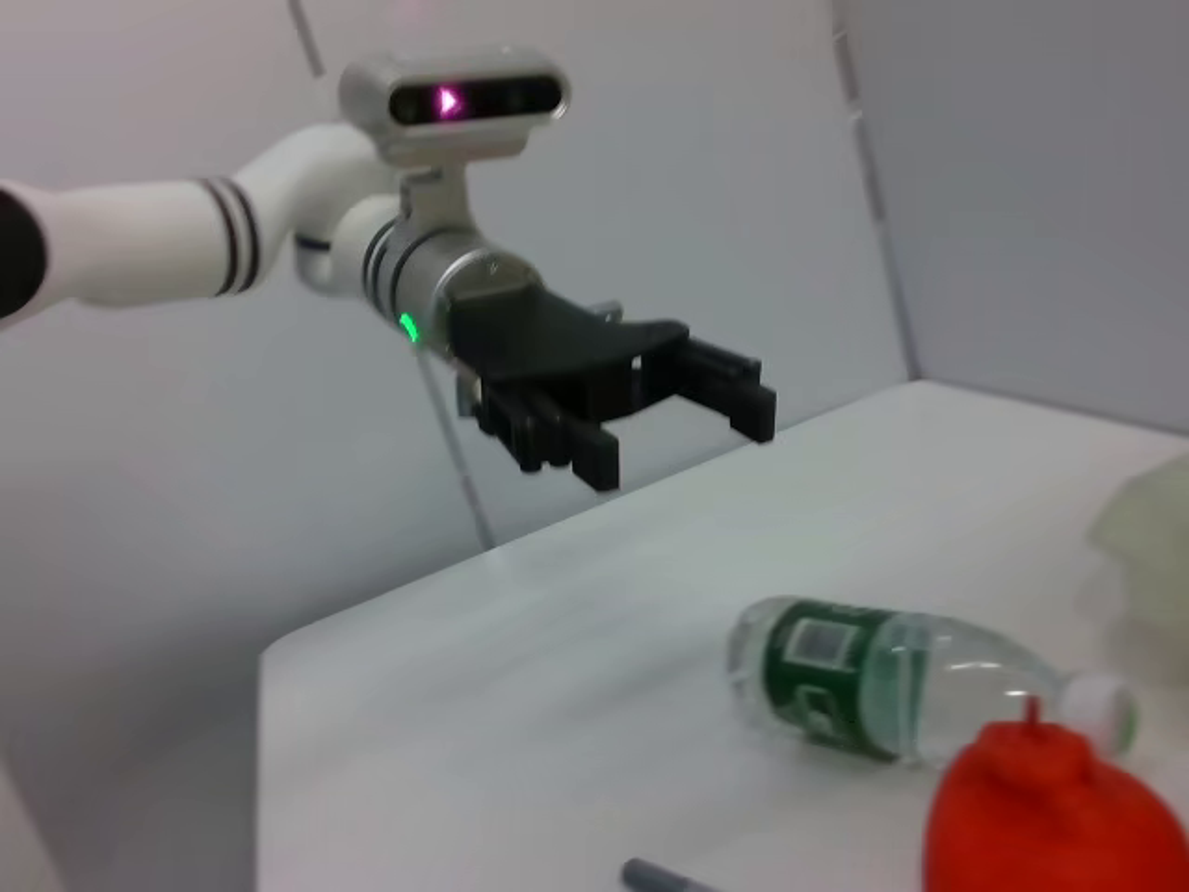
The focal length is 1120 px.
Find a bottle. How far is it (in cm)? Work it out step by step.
Pixel: (888, 686)
Opposite edges: (728, 666), (1135, 715)
Apparent size = sqrt((1135 - 728)^2 + (715 - 666)^2) = 410 px
Real size: about 17.6 cm
Distance from the camera = focal length * real size / apparent size = 1120 * 17.6 / 410 = 48.1 cm
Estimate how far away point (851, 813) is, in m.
0.466
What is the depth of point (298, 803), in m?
0.617
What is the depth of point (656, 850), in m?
0.482
